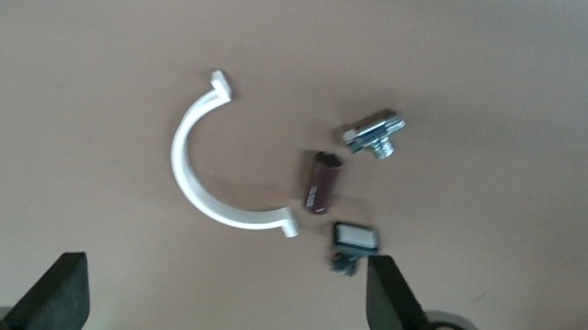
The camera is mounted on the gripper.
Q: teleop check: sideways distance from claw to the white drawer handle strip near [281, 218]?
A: Roughly 4cm to the right.
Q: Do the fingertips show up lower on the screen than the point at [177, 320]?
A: No.
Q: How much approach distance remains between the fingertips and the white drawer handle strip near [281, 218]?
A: Roughly 35cm ahead of the tips.
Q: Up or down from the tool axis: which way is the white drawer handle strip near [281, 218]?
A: It's down in the gripper's frame.
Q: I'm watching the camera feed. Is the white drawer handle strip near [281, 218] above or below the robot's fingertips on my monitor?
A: The white drawer handle strip near [281, 218] appears above the robot's fingertips in the picture.
